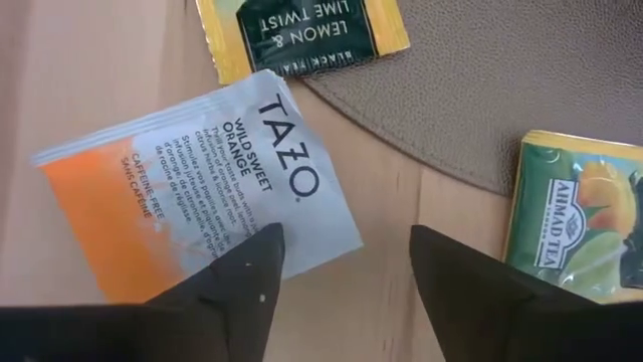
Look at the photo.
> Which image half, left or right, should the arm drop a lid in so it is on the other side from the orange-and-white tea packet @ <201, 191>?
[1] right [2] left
1
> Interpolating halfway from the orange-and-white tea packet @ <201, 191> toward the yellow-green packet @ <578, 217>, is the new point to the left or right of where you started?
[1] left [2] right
2
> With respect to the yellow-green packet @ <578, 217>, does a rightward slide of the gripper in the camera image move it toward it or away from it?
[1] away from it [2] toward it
2
